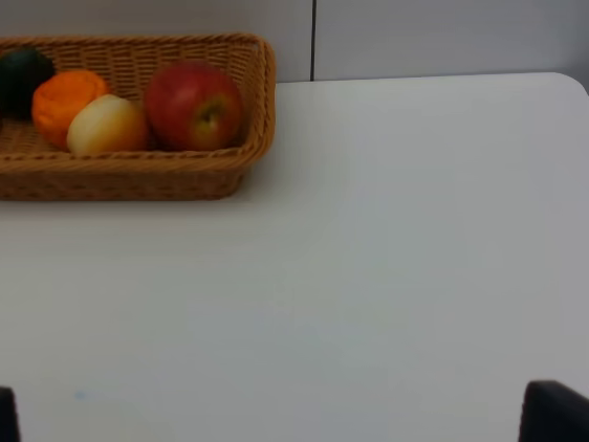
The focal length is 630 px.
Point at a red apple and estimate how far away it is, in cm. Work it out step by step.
Position in the image: (194, 107)
Edges: (145, 105), (242, 105)
Size in pixels = 242 - 145 = 97 px
Actual size ≈ 8.4 cm
Distance = focal length * actual size / size in pixels = 630 * 8.4 / 97 = 54.6 cm
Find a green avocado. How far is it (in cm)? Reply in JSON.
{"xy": [13, 78], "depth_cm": 59.3}
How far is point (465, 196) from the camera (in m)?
0.554
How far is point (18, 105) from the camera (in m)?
0.609
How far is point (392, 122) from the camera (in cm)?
63.2
